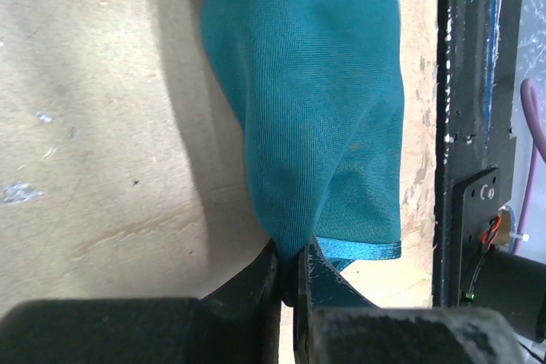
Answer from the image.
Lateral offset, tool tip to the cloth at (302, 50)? From here, 4mm to the right.
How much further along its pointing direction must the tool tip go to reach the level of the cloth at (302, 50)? I'd say 31mm.
